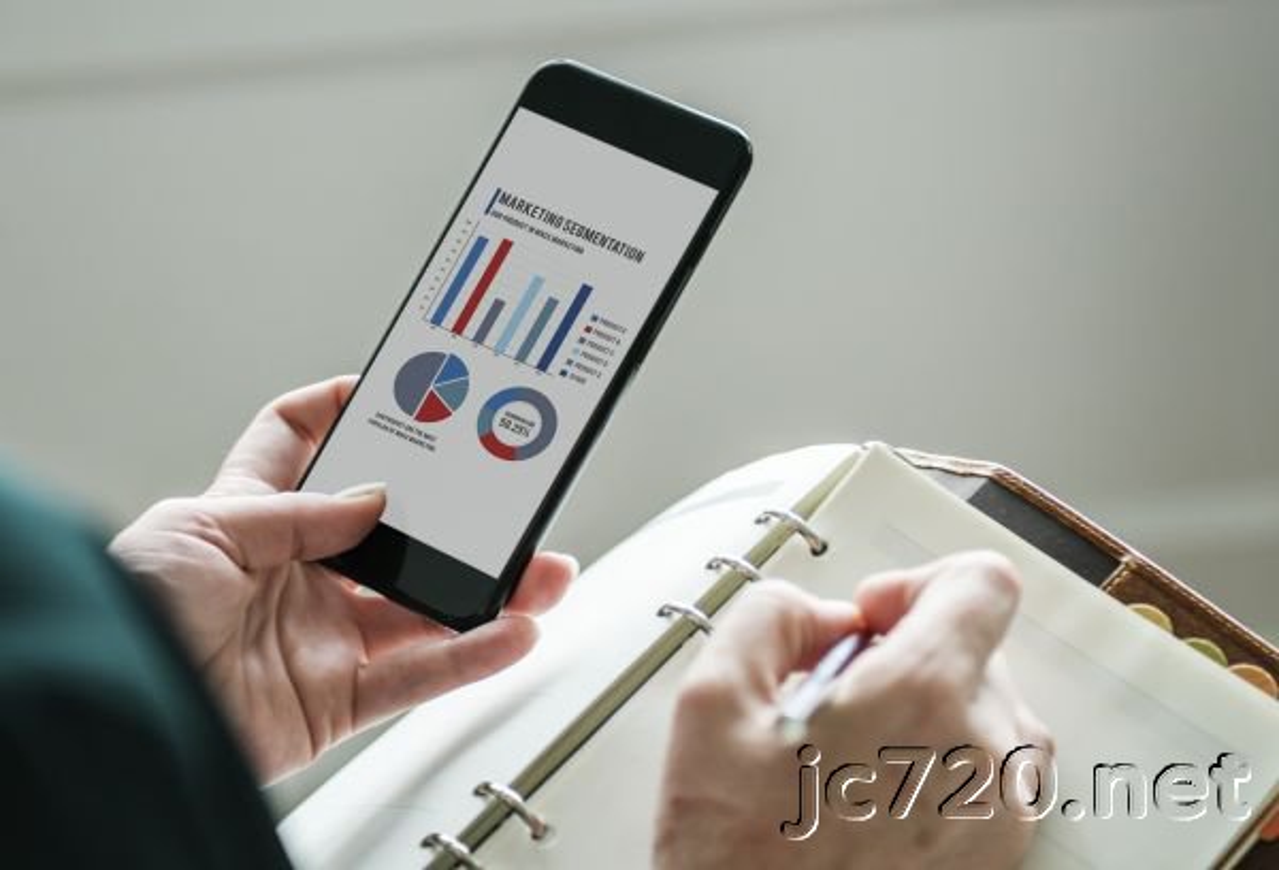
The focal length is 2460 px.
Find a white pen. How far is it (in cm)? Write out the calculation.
Pixel: (817, 685)
Edge pixels: (783, 738), (860, 632)
Size in pixels = √((860 - 783)² + (738 - 632)²) = 131 px
True size ≈ 2.9 cm
Depth = focal length × true size / size in pixels = 2460 × 2.9 / 131 = 54.5 cm
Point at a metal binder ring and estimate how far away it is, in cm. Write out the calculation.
Pixel: (514, 807)
Edge pixels: (480, 783), (548, 832)
Size in pixels = √((548 - 480)² + (832 - 783)²) = 84 px
True size ≈ 2.0 cm
Depth = focal length × true size / size in pixels = 2460 × 2.0 / 84 = 58.6 cm
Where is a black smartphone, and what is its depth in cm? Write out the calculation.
Pixel: (523, 335)
Edge pixels: (386, 595), (655, 97)
Size in pixels = √((655 - 386)² + (595 - 97)²) = 566 px
True size ≈ 16.0 cm
Depth = focal length × true size / size in pixels = 2460 × 16.0 / 566 = 69.5 cm
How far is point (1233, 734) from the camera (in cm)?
58.5
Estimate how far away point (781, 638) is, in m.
0.557
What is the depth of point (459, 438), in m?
0.695
